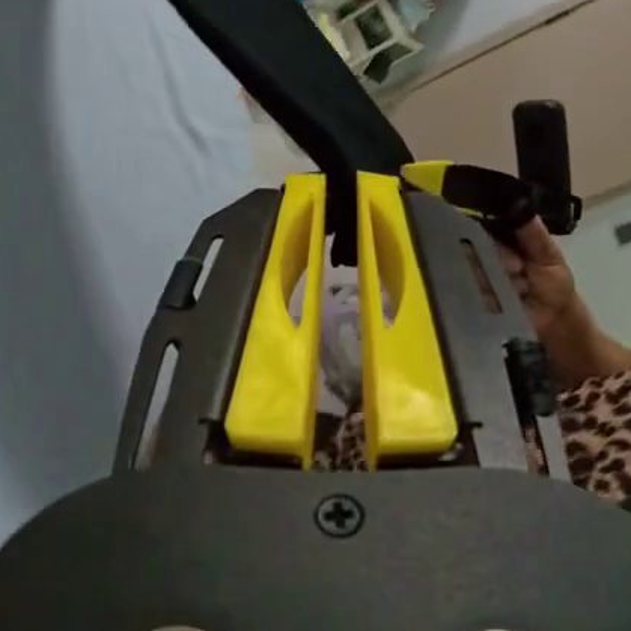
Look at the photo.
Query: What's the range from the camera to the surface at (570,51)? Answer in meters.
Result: 2.152 m.
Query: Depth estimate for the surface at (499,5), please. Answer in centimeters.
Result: That's 221.3 cm.
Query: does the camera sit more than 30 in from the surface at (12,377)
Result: No.
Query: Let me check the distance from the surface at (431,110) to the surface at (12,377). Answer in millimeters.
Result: My estimate is 3074 mm.
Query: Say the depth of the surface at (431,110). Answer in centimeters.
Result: Somewhere near 278.9 cm.
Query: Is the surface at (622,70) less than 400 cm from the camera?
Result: Yes.
